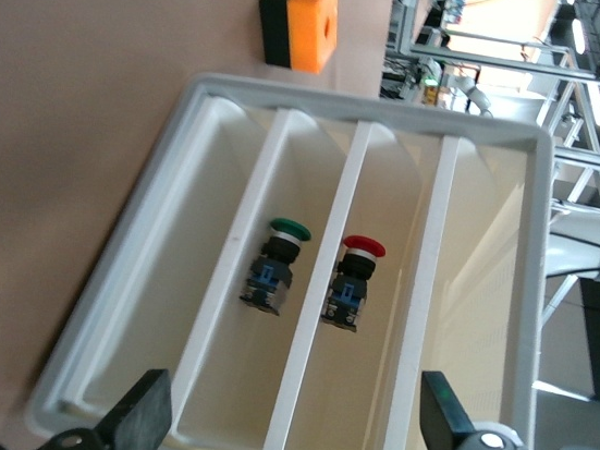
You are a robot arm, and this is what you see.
(1) Work out whether the surface at (241, 53) or the red-capped button @ (352, 281) is the more distant one.
Solution: The surface at (241, 53)
(2) Depth reading at the surface at (330, 10) in centimetres? No need to be exact.
Solution: 47 centimeters
(3) Using depth, how far is the surface at (114, 352) from the red-capped button @ (352, 281) in centimetres? No need to be exact.
Solution: 19 centimeters
(4) How far do you reckon the surface at (330, 10) is from the surface at (14, 230) in centimetres? No need to be exact.
Solution: 39 centimeters
(5) In terms of depth, which comes first from the camera: the surface at (374, 156) or the surface at (14, 230)?
Solution: The surface at (14, 230)
(6) distance from camera to the surface at (37, 129) in centimetres? No need to be exact.
Solution: 24 centimeters
(7) Based on this photo, what's the distance between the surface at (374, 156) and the surface at (37, 129) in centimetres? No need to be exact.
Solution: 24 centimeters
